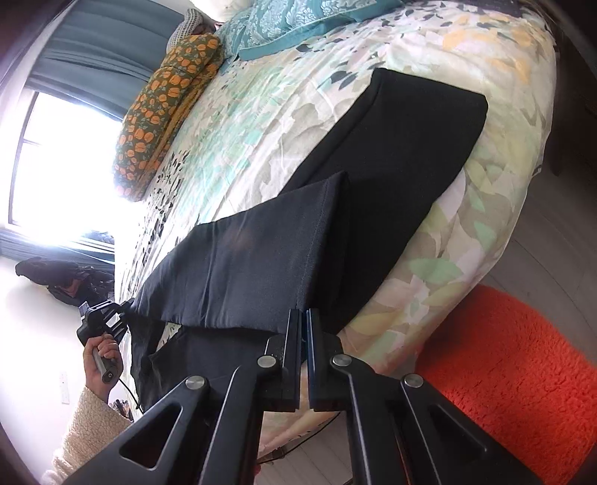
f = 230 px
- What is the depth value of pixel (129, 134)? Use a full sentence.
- The z-distance from the camera to pixel (129, 134) is 70.2 centimeters.
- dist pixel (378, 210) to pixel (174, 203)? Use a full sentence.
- The segment joining pixel (378, 210) and pixel (174, 203) has a length of 60.5 centimeters.
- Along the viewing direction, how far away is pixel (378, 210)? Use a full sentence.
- In camera coordinates, pixel (378, 210) has a depth of 15.9 centimeters.
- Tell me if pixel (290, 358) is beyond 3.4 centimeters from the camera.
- Yes
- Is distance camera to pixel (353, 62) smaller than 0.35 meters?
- Yes
